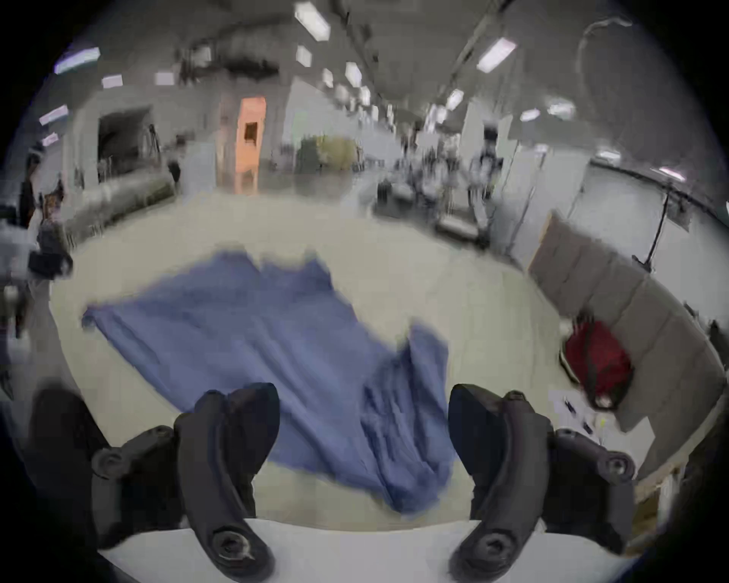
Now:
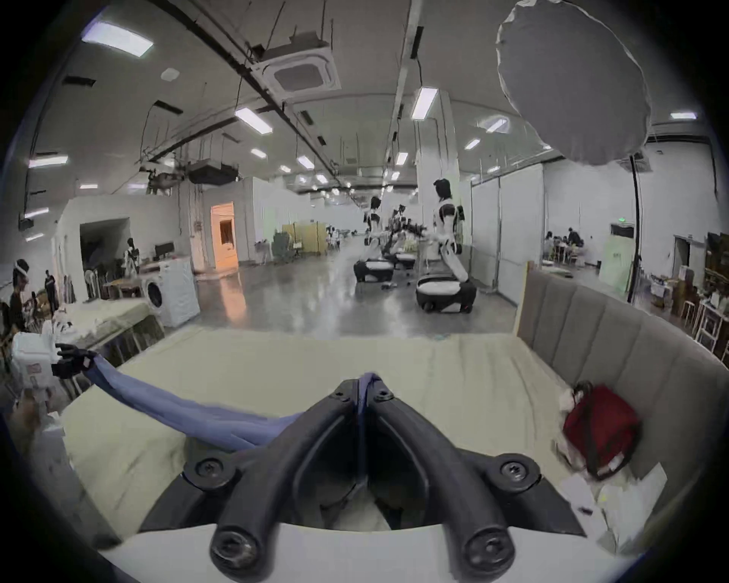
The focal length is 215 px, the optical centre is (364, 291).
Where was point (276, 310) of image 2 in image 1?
hidden
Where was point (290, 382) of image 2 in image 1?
[321, 232]
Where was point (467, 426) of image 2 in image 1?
[483, 305]
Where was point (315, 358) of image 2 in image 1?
[346, 224]
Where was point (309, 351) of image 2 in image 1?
[340, 218]
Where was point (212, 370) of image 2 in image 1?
[238, 216]
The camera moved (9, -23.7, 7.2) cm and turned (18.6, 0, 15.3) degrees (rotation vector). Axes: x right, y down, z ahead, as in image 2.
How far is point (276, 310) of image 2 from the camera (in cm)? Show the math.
Same point in image 1: hidden, so can't triangulate
Depth by eye ≈ 276.7 cm
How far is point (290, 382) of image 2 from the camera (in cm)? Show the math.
Same point in image 1: (321, 232)
Lens distortion: too large to triangulate
Depth by eye ≈ 68.4 cm
